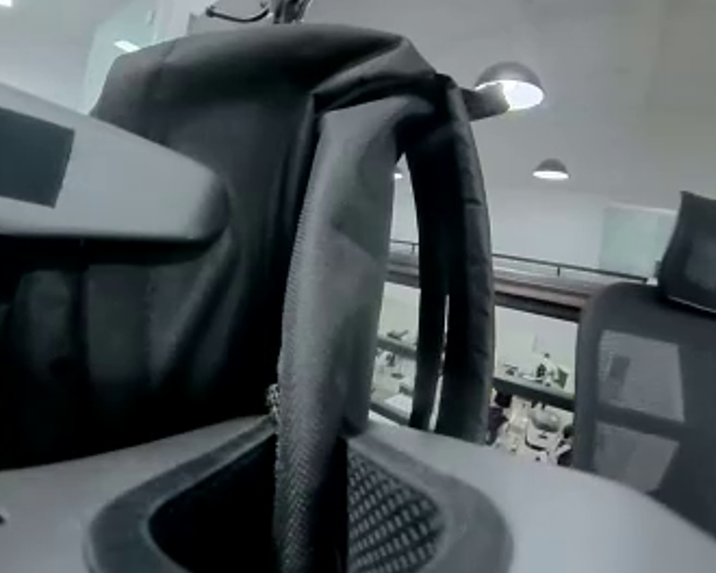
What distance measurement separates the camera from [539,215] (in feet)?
15.885

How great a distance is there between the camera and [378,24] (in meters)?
2.781

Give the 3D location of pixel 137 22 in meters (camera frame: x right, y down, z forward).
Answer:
(-1.178, -1.463, 1.230)

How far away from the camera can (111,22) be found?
141.3 cm

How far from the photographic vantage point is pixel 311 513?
9.0 centimetres

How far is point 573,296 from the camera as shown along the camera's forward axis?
22.14 inches

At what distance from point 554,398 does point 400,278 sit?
413 millimetres

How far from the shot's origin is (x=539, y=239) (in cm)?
485.6

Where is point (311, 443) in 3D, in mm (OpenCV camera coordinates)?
(-12, 46, 90)

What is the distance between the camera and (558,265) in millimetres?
4740

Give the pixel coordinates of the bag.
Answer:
(235, 228)

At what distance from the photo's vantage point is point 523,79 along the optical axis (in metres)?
1.859
